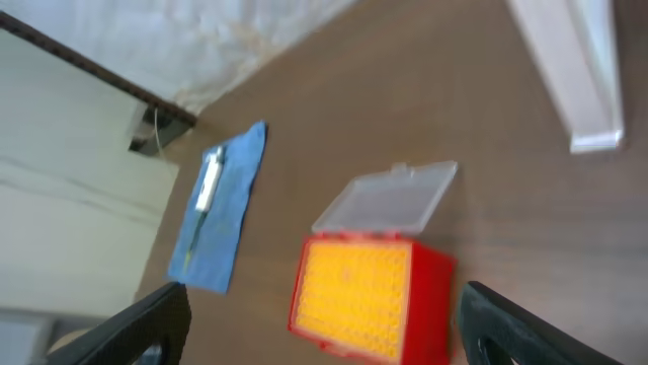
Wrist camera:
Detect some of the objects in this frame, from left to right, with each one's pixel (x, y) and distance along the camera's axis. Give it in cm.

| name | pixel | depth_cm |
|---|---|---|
| blue cloth | [211, 266] | 58.6 |
| red pipette tip box | [368, 298] | 24.3 |

